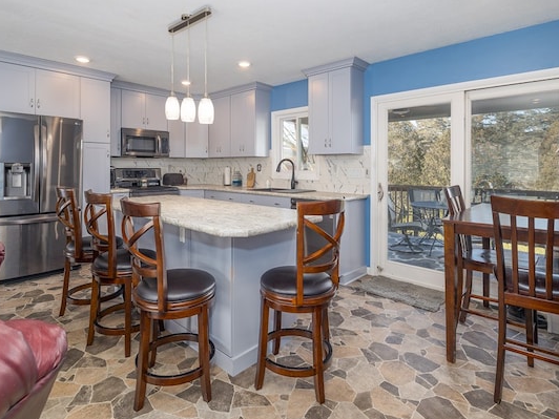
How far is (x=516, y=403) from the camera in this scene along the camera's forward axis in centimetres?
186

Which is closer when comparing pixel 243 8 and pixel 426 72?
pixel 243 8

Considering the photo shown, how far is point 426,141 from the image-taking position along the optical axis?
12.3ft

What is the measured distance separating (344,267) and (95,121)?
11.5 feet

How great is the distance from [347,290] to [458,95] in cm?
222

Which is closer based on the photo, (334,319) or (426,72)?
(334,319)

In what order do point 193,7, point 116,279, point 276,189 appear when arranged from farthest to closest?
point 276,189
point 193,7
point 116,279

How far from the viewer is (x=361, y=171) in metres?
4.18

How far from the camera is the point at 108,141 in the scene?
4.49 metres

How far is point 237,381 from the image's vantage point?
2.02 metres

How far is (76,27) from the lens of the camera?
3.04 m

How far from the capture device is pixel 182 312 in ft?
5.53

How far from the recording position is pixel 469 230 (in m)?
2.13

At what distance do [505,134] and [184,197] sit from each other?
3.08 meters

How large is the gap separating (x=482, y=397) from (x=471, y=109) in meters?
2.62

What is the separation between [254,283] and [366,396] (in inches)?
34.7

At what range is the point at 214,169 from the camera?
6.21 metres

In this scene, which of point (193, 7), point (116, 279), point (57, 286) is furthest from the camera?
point (57, 286)

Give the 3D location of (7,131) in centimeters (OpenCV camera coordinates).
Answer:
(-286, -82, 362)

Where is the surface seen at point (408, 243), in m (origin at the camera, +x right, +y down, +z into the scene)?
(1.46, 0.38, 3.98)

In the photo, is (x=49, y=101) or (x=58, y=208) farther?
(x=49, y=101)

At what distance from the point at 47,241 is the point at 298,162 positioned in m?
3.27

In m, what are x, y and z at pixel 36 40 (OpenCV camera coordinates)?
(-2.34, -1.63, 3.32)
